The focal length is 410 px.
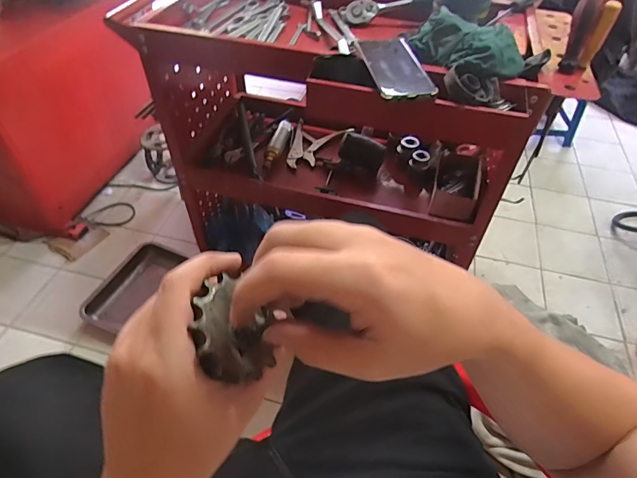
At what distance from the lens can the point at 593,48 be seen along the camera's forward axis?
577 mm

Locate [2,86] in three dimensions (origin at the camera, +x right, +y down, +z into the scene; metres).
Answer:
(-0.868, -0.420, 1.123)

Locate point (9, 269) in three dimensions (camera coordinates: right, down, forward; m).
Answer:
(-0.883, 0.087, 1.170)

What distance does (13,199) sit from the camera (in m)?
1.147

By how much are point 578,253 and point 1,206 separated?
1690 mm

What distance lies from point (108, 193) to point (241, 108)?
2.025 ft

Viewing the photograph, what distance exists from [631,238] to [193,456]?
1.476 m

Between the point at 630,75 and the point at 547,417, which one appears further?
the point at 630,75

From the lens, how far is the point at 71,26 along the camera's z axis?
1220mm

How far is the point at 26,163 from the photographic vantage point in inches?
47.28

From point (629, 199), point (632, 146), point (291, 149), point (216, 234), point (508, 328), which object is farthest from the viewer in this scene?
point (632, 146)

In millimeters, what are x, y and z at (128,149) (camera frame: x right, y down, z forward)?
(-676, -319, 1452)

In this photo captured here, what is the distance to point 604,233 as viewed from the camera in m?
1.291

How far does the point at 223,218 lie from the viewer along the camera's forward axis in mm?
1108

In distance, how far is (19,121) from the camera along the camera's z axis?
1173 mm

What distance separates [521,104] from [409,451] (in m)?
0.453

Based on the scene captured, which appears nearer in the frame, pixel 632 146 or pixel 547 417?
pixel 547 417

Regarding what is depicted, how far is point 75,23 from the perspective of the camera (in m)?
1.223

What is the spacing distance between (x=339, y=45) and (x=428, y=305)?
0.623 metres

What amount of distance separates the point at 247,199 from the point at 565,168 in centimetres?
121.8

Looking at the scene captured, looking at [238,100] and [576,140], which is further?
[576,140]

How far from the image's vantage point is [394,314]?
0.596 feet

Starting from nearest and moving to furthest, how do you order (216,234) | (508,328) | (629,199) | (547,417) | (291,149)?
(508,328) → (547,417) → (291,149) → (216,234) → (629,199)
